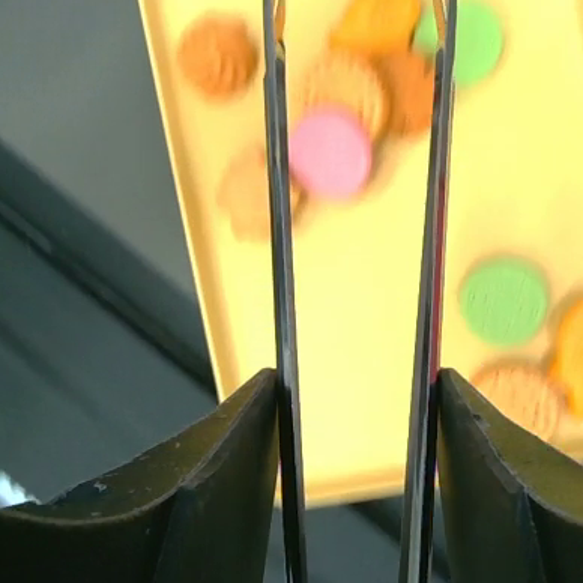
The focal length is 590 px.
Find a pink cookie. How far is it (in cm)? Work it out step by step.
Position in the image: (331, 148)
Edges: (330, 107), (330, 197)
Span in pixels = 197 - 107 = 90 px
Actual span ≈ 4.3 cm
Distance from the camera = focal length * actual span / span in pixels = 590 * 4.3 / 90 = 28.2 cm
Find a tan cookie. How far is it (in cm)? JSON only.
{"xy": [244, 185], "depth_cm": 29.8}
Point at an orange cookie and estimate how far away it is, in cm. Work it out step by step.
Position in the image: (517, 388)
Edges: (493, 363), (556, 427)
Span in pixels = sqrt((556 - 493)^2 + (427 - 363)^2) = 90 px
Actual span ≈ 4.5 cm
Distance from the camera = focal length * actual span / span in pixels = 590 * 4.5 / 90 = 29.5 cm
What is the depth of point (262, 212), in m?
0.298
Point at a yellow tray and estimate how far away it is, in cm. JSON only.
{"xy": [538, 175], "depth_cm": 29.8}
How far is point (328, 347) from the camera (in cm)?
31.4
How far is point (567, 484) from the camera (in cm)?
7.8
